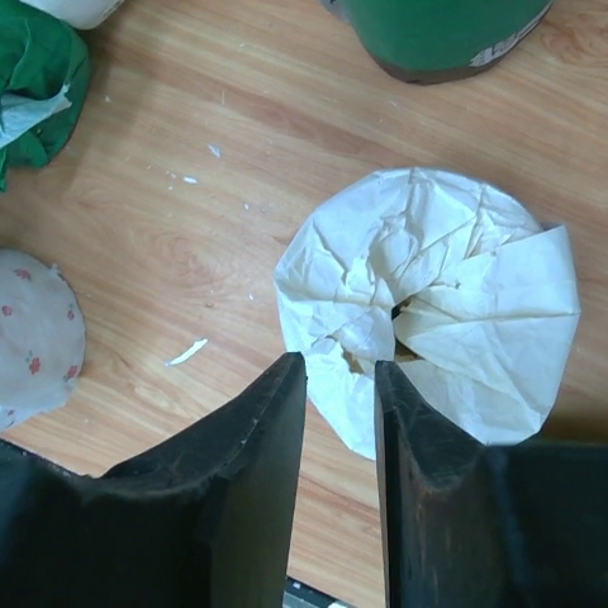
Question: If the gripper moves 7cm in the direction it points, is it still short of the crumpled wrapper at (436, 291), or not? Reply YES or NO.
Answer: NO

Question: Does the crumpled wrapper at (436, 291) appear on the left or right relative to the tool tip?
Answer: Right.

